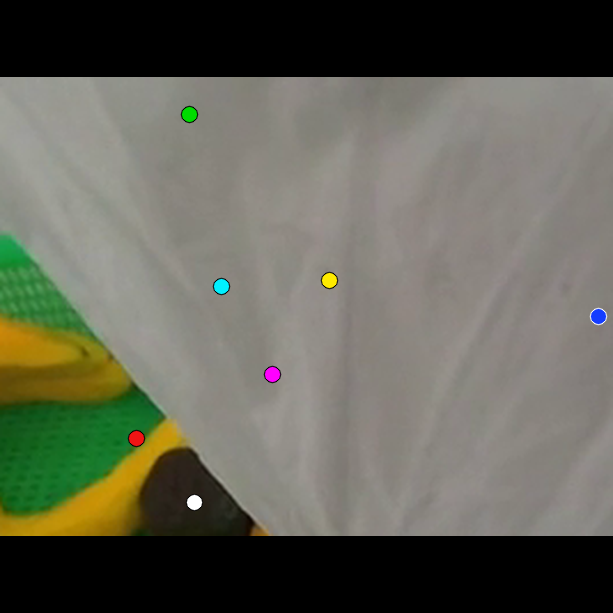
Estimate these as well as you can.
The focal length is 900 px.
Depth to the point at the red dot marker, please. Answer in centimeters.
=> 54.4 cm
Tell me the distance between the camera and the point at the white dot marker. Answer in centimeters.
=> 44.1 cm
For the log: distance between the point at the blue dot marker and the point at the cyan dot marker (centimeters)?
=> 3.6 cm
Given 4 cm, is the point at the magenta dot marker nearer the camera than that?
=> no
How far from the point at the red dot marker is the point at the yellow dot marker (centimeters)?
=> 47.9 cm
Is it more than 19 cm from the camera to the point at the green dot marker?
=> no
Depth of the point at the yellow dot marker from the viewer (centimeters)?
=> 8.2 cm
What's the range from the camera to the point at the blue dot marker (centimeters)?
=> 7.5 cm
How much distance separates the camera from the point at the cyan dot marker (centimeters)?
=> 8.8 cm
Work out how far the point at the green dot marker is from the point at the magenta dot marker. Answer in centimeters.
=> 2.5 cm
